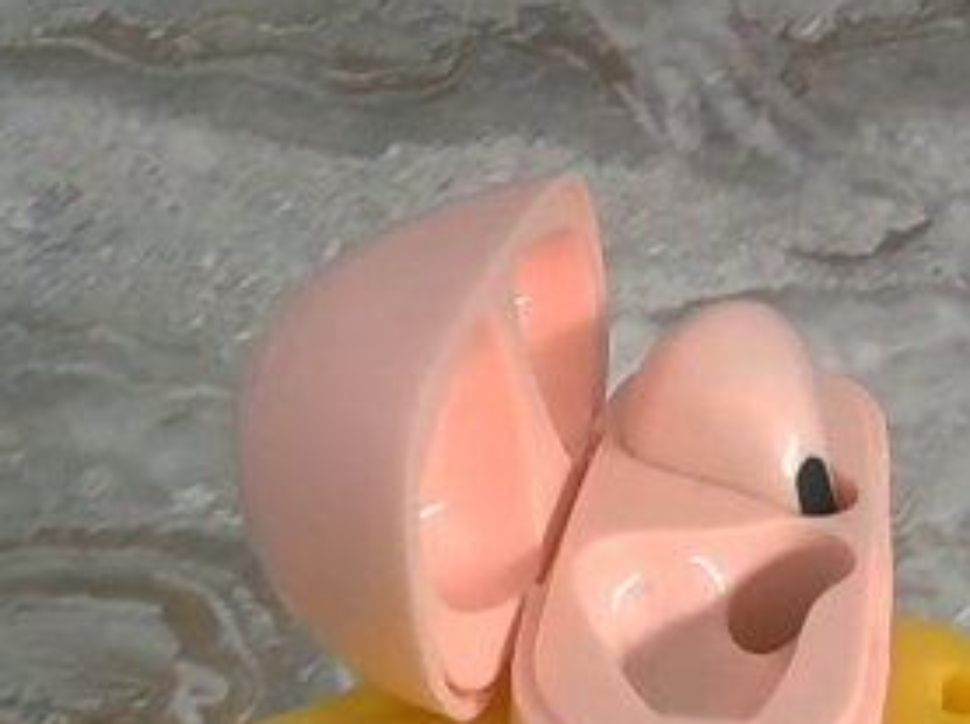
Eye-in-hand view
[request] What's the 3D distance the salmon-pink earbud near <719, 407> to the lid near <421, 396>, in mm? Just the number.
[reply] 25
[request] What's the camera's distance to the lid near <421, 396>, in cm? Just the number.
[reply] 6.9
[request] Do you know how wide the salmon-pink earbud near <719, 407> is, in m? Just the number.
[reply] 0.012
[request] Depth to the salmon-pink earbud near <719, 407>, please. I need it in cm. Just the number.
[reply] 8.9
